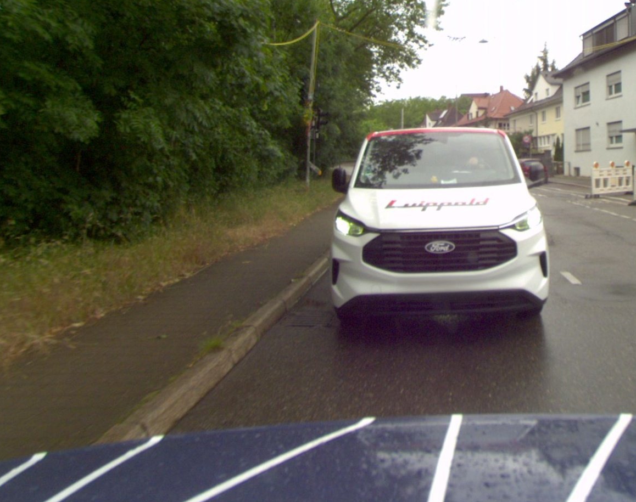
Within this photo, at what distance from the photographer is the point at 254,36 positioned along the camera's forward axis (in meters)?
6.53

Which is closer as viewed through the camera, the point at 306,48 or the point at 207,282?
the point at 207,282

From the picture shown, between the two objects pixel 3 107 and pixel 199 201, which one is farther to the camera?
pixel 199 201

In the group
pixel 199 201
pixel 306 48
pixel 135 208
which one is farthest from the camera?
pixel 306 48

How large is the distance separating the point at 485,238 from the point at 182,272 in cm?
451

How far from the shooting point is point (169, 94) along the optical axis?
309 inches

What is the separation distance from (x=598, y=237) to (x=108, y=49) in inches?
335

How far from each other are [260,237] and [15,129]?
4.68m

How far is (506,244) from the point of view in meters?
3.97

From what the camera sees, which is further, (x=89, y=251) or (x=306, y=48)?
(x=306, y=48)

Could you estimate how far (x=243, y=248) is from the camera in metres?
9.09

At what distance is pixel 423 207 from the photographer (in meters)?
4.37

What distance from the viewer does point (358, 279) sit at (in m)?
4.13

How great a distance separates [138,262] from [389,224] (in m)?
4.15

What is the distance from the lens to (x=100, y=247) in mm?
8788

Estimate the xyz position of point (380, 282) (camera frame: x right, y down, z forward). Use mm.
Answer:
(517, 249, 4000)

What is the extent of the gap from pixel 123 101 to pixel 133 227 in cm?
224

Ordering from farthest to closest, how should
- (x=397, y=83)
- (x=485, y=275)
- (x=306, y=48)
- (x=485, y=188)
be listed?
(x=397, y=83)
(x=306, y=48)
(x=485, y=188)
(x=485, y=275)

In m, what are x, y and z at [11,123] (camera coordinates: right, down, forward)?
(-3.04, -1.40, 6.15)

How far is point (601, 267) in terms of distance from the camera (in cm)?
665

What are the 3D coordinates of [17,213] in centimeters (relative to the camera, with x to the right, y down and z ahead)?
(-339, -54, 719)

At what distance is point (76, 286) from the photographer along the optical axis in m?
5.81

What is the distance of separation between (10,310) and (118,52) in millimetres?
3743
